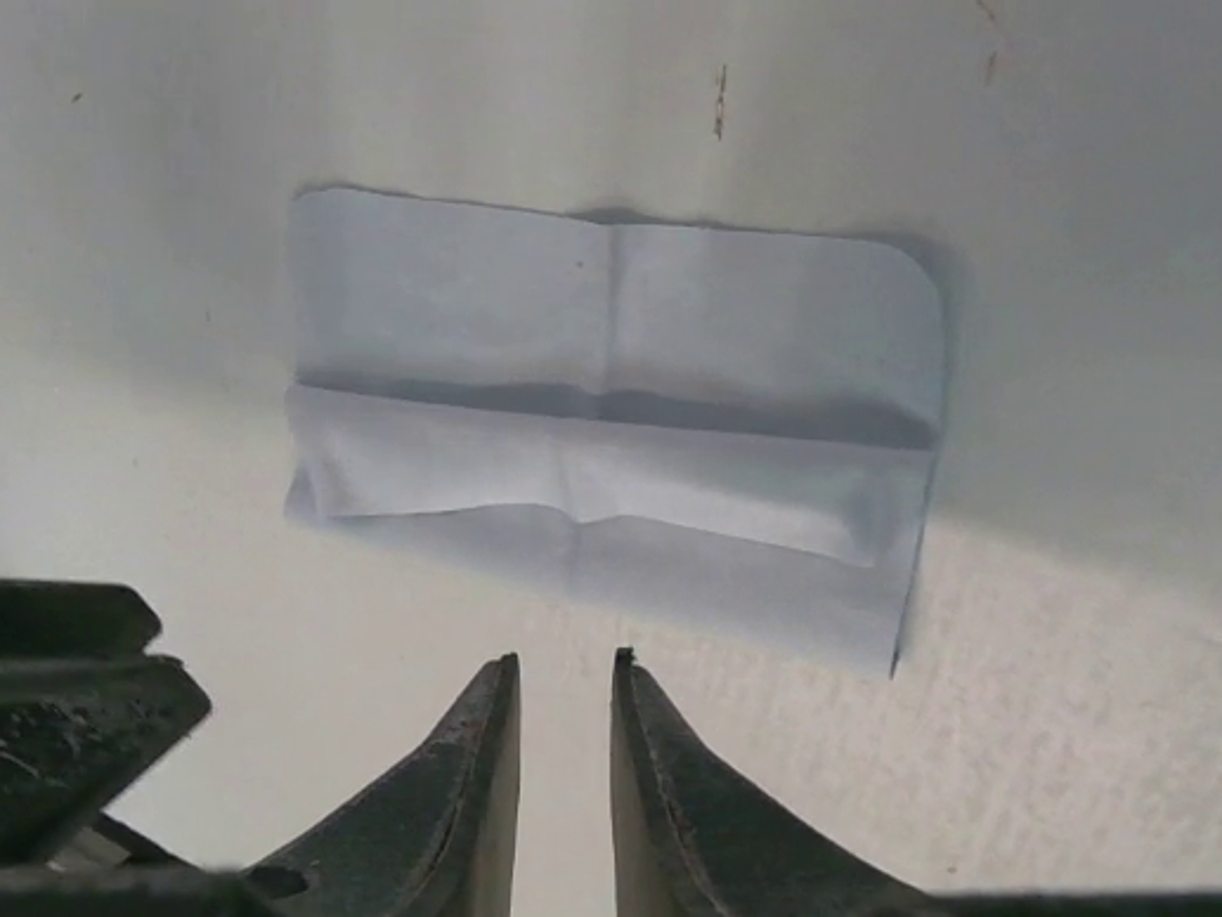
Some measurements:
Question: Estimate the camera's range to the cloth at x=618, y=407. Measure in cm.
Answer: 18.8

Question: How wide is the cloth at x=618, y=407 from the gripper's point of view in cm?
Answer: 7.2

